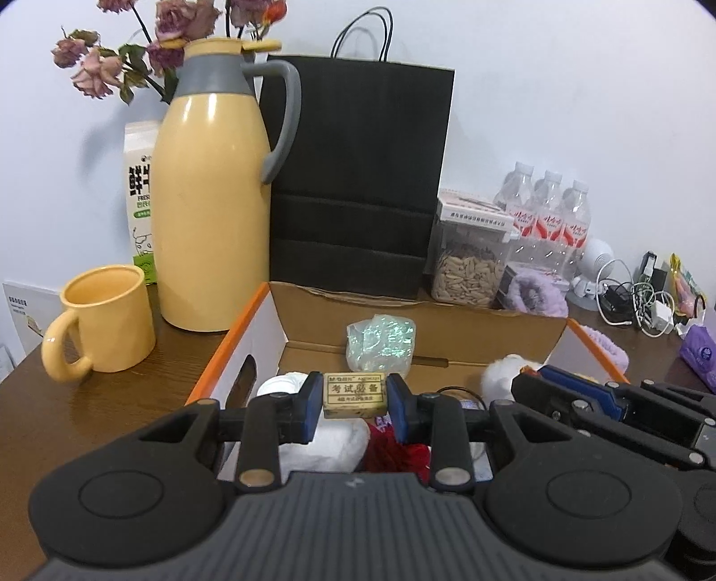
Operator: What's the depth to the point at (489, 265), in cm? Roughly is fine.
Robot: The point at (489, 265) sits about 45 cm away.
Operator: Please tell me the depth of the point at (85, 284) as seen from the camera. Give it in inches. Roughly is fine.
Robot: 11 in, roughly.
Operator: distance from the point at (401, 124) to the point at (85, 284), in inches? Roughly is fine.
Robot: Roughly 17 in in a straight line.
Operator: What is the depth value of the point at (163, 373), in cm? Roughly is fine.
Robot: That's 28 cm.
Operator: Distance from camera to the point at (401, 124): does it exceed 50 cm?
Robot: no
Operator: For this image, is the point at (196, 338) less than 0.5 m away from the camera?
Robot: yes
